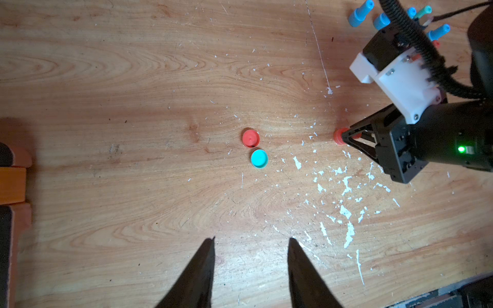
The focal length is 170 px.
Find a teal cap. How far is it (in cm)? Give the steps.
Location: (259, 158)
Endpoints: (253, 152), (266, 165)
Size in pixels = sqrt((266 - 253)**2 + (165 - 152)**2) = 18 px
Physical size ~ 2.7 cm
Depth = focal length * physical size / size in pixels = 170 * 2.7 / 18 = 25.5 cm
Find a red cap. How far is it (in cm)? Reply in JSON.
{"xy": [250, 137], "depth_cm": 26.3}
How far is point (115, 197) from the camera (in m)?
0.217
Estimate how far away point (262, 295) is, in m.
0.239
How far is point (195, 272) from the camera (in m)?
0.070
